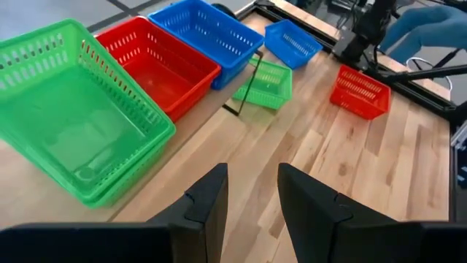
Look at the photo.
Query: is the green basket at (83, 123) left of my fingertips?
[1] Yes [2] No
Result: [1]
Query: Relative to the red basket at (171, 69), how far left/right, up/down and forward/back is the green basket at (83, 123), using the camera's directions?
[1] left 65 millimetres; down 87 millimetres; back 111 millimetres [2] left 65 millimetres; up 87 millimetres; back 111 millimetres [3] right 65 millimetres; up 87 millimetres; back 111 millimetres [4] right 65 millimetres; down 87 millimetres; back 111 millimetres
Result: [1]
